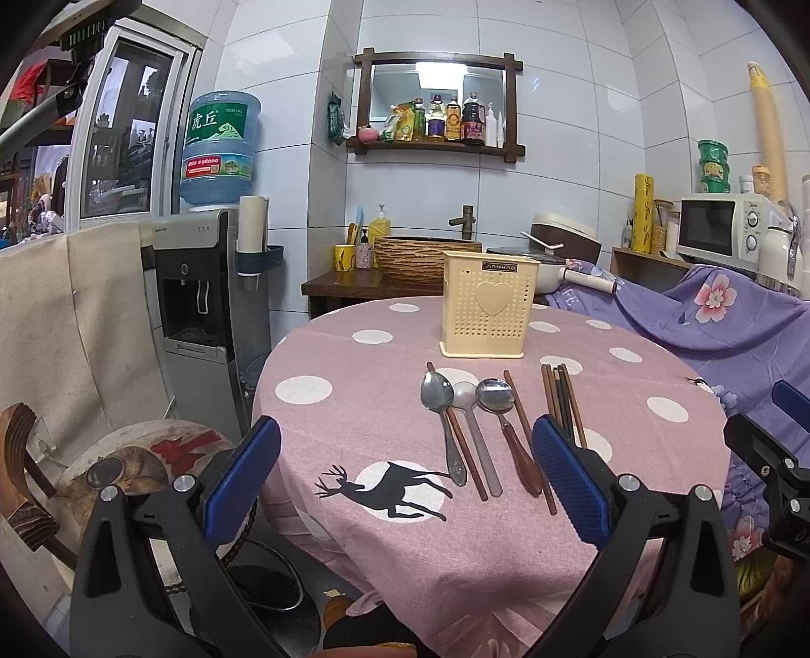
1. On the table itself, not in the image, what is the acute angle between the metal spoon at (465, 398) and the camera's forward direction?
1 deg
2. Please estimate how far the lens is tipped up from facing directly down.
71 deg
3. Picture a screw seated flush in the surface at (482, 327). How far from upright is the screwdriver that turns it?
87 deg
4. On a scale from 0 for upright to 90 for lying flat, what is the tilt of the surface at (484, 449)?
90 deg
